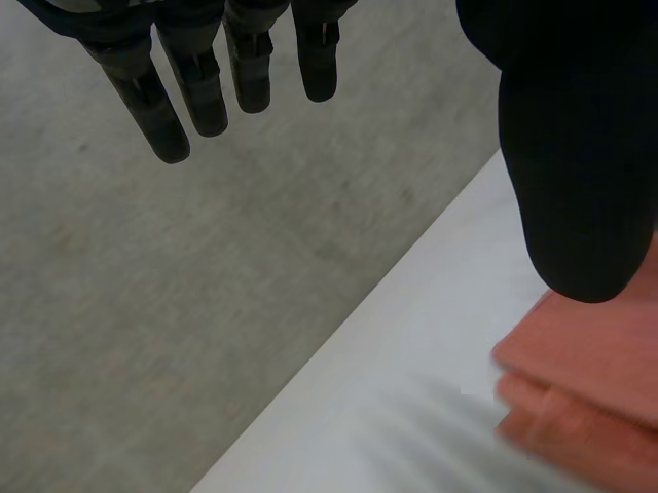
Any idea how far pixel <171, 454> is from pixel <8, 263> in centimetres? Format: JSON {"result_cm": 37.0}
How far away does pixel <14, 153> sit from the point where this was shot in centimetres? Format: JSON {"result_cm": 58.2}
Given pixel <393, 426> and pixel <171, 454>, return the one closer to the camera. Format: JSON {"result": "pixel <393, 426>"}
